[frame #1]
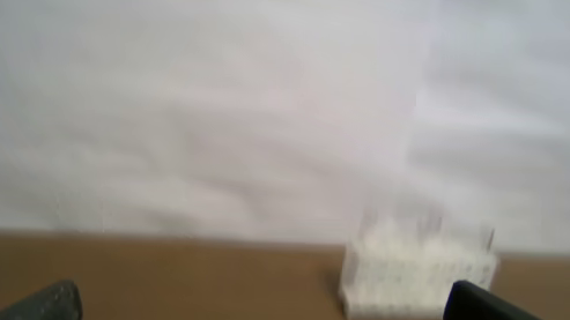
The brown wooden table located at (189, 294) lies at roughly 0.485 meters from the camera.
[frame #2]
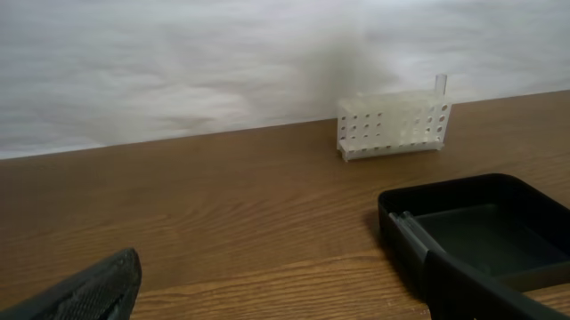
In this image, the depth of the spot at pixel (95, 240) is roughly 0.361 meters.
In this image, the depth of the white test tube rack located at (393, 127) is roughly 0.479 meters.
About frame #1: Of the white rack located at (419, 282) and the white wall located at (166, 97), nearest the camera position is the white rack.
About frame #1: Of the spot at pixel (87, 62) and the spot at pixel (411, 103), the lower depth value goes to the spot at pixel (87, 62).
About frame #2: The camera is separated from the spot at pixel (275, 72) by 0.588 meters.
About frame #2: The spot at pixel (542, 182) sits 0.409 meters from the camera.
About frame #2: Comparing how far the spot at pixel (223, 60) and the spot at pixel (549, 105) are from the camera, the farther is the spot at pixel (549, 105).
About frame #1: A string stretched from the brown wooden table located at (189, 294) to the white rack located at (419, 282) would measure 0.295 meters.
